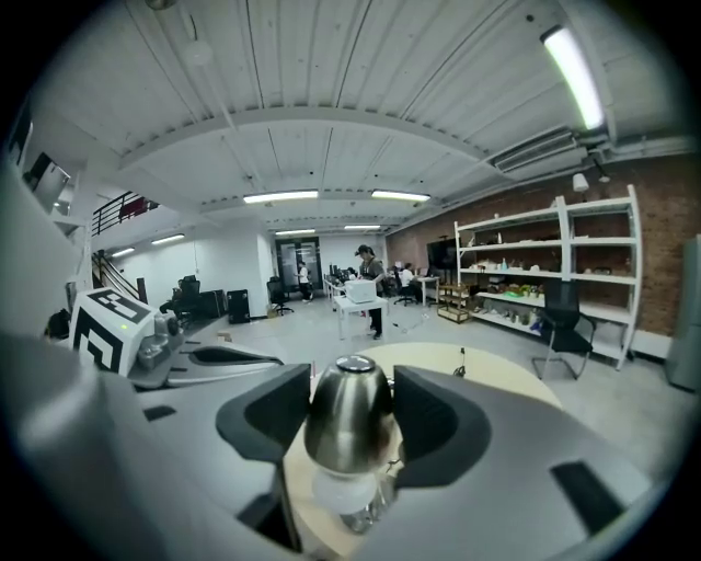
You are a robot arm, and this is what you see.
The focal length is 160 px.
- Depth of the point at (279, 196) from the viewer?
- about 2.23 meters
- Is the point at (277, 267) farther from the camera than the point at (449, 215)?
- yes
- Let me know how far beyond the point at (487, 333) the point at (274, 260) sits along the viewing direction.
- about 3.02 meters
- I want to know how far the point at (473, 238) is from the camera.
- about 2.86 meters
